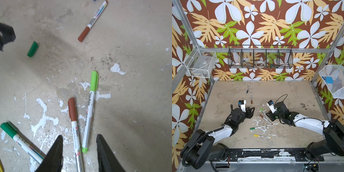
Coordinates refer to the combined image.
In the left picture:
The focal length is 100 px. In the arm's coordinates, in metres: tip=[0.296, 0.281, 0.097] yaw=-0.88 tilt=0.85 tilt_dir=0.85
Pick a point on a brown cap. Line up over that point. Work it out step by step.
Brown cap: pixel (72, 109)
Spot straight below the gripper: (85, 133)
Error right in the image: about -0.024 m
Error up in the image: about 0.041 m
Image right, in the arm's axes = (cos(yaw), sin(yaw)) = (cos(-0.88), sin(-0.88)) = (0.637, -0.771)
Image up, in the arm's axes = (-sin(yaw), cos(yaw)) = (0.771, 0.637)
Move = error right * image right + error up * image up = -0.024 * (0.637, -0.771) + 0.041 * (0.771, 0.637) = (0.016, 0.045) m
Target = tip + move = (0.296, 0.281) + (0.016, 0.045) = (0.312, 0.326) m
Length of the move = sqrt(0.016^2 + 0.045^2) = 0.048 m
Lined up to begin with (within 0.02 m)? 0.048 >= 0.02, so no
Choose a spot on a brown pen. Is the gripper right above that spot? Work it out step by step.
Brown pen: pixel (76, 134)
Spot straight below the gripper: (85, 133)
Error right in the image: about -0.017 m
Error up in the image: about 0.000 m
Image right, in the arm's axes = (cos(yaw), sin(yaw)) = (cos(-0.88), sin(-0.88)) = (0.637, -0.771)
Image up, in the arm's axes = (-sin(yaw), cos(yaw)) = (0.771, 0.637)
Move = error right * image right + error up * image up = -0.017 * (0.637, -0.771) + 0.000 * (0.771, 0.637) = (-0.011, 0.013) m
Target = tip + move = (0.296, 0.281) + (-0.011, 0.013) = (0.285, 0.294) m
Length of the move = sqrt((-0.011)^2 + 0.013^2) = 0.017 m
Lined up (within 0.02 m)? 0.017 < 0.02, so yes
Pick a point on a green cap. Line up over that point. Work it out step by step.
Green cap: pixel (8, 128)
Spot straight below the gripper: (85, 133)
Error right in the image: about -0.157 m
Error up in the image: about 0.008 m
Image right, in the arm's axes = (cos(yaw), sin(yaw)) = (cos(-0.88), sin(-0.88)) = (0.637, -0.771)
Image up, in the arm's axes = (-sin(yaw), cos(yaw)) = (0.771, 0.637)
Move = error right * image right + error up * image up = -0.157 * (0.637, -0.771) + 0.008 * (0.771, 0.637) = (-0.094, 0.126) m
Target = tip + move = (0.296, 0.281) + (-0.094, 0.126) = (0.202, 0.407) m
Length of the move = sqrt((-0.094)^2 + 0.126^2) = 0.157 m
Lined up to begin with (within 0.02 m)? 0.157 >= 0.02, so no
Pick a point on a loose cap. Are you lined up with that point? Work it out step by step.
Loose cap: pixel (32, 49)
Spot straight below the gripper: (85, 133)
Error right in the image: about -0.136 m
Error up in the image: about 0.190 m
Image right, in the arm's axes = (cos(yaw), sin(yaw)) = (cos(-0.88), sin(-0.88)) = (0.637, -0.771)
Image up, in the arm's axes = (-sin(yaw), cos(yaw)) = (0.771, 0.637)
Move = error right * image right + error up * image up = -0.136 * (0.637, -0.771) + 0.190 * (0.771, 0.637) = (0.060, 0.226) m
Target = tip + move = (0.296, 0.281) + (0.060, 0.226) = (0.356, 0.507) m
Length of the move = sqrt(0.060^2 + 0.226^2) = 0.234 m
Lined up (within 0.02 m)? 0.234 >= 0.02, so no
